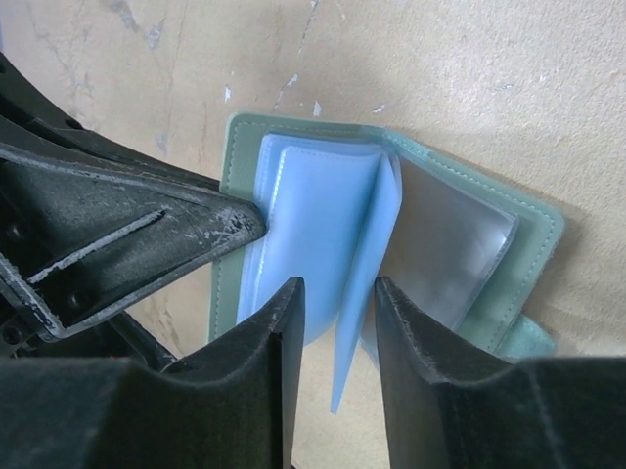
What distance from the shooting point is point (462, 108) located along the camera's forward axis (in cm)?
16.1

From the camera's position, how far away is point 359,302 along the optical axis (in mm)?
174

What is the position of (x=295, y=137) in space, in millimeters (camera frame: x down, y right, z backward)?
(-33, -6, -147)

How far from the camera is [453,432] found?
0.050m

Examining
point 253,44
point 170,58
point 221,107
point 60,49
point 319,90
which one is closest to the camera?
point 319,90

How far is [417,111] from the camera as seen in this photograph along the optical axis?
0.570 feet

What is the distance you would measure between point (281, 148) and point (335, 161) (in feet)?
0.064

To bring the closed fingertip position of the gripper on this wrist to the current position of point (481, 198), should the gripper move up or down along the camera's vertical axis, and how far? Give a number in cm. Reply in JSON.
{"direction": "up", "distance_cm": 3.2}

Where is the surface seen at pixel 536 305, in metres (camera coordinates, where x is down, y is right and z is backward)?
(0.027, 0.085, -0.155)

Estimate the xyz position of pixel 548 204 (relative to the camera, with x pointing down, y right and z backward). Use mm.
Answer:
(-11, 84, -146)

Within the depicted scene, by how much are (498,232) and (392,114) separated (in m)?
0.067

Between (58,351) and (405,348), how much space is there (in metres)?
0.395

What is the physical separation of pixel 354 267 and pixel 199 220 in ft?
0.212

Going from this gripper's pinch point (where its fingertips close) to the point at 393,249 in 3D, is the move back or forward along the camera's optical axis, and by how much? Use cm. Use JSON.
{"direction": "forward", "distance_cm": 4.5}

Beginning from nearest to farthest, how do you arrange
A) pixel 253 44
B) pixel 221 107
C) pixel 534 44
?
pixel 534 44 → pixel 253 44 → pixel 221 107

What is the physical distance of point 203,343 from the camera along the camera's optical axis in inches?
13.00

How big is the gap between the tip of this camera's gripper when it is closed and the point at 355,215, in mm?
29

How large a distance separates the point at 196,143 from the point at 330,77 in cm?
11.9

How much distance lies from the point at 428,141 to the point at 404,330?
10.4 centimetres

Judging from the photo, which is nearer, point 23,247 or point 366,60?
point 23,247

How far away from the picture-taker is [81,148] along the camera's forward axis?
0.154 m

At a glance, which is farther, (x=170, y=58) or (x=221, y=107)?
(x=170, y=58)

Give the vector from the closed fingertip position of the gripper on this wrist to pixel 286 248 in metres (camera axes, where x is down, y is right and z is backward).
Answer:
(-0.012, -0.019, -0.009)

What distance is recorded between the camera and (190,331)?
341 millimetres

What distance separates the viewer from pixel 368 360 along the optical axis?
219mm

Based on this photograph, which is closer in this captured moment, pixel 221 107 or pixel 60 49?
pixel 221 107

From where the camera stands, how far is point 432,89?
0.167 metres
